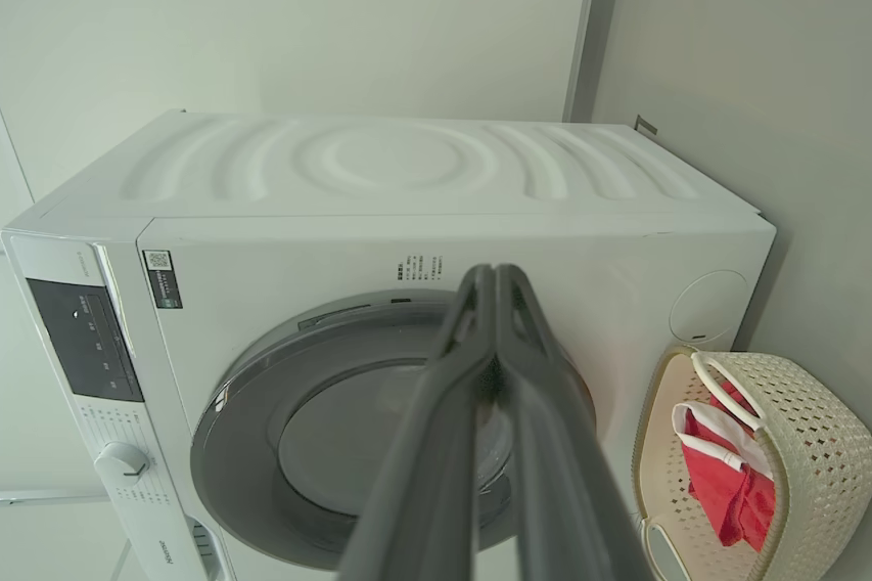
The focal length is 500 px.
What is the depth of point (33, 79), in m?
0.964
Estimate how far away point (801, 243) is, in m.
0.576
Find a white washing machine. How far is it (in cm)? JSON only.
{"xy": [243, 259], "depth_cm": 50.7}
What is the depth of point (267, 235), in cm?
50.3
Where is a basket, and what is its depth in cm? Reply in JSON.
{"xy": [811, 436], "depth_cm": 44.2}
